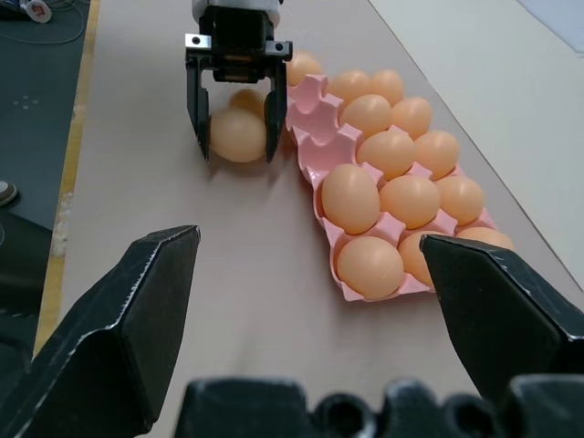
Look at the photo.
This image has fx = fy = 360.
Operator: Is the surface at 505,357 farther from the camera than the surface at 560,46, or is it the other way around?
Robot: the surface at 560,46
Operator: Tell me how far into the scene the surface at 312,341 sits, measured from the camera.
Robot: 0.222 m
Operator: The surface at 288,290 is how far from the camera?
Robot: 0.242 m
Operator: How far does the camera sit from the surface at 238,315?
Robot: 0.223 m
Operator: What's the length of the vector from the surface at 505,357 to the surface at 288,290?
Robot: 0.180 m
